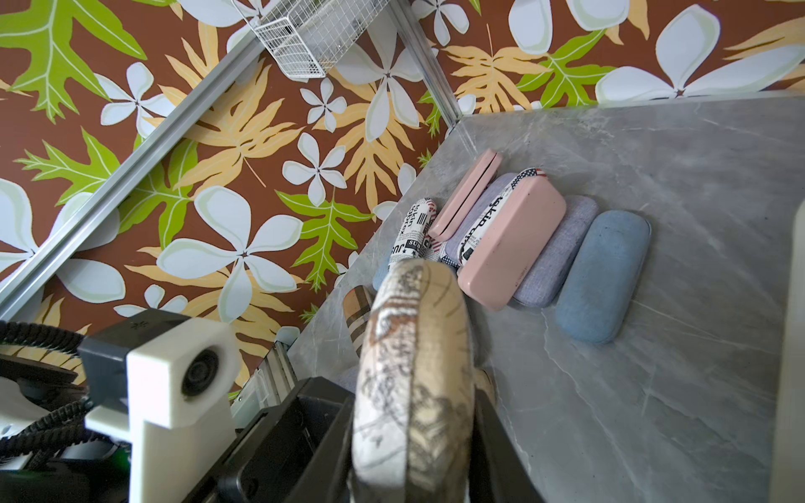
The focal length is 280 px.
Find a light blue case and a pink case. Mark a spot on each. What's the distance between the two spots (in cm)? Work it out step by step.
Light blue case: at (605, 271), depth ≈ 32.1 cm
Pink case: at (512, 243), depth ≈ 35.1 cm
Offset across the image ≈ 9.8 cm
Depth offset = 35.1 - 32.1 = 3.0 cm
Distance = √(offset across the image² + depth offset²) = √(9.8² + 3.0²) = 10.2 cm
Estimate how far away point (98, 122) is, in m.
0.42
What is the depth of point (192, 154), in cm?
49.9
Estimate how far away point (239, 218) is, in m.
0.57
